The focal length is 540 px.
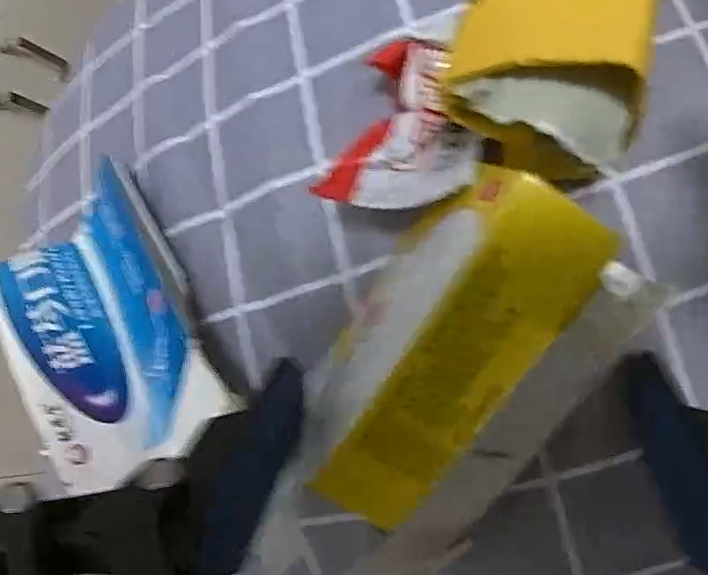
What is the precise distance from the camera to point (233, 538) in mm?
80

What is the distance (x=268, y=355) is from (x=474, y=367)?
8.4 cm

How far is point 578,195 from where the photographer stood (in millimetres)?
125

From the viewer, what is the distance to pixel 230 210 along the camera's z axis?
6.81 inches

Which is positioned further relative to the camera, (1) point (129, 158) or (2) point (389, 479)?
(1) point (129, 158)

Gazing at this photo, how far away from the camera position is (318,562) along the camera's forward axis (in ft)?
0.496

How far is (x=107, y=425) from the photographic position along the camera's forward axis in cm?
16.4

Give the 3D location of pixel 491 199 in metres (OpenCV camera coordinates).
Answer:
(0.024, -0.015, 0.092)

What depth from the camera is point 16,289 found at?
178mm

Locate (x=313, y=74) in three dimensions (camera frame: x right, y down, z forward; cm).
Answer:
(-1.5, -6.7, 16.4)

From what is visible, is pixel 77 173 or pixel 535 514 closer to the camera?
pixel 535 514

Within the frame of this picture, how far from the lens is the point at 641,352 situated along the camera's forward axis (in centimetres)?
11.6

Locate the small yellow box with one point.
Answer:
(460,341)

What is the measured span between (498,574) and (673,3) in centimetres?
16.6

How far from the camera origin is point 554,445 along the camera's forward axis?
0.408 ft

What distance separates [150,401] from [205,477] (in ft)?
0.351

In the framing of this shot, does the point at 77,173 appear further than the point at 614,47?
Yes
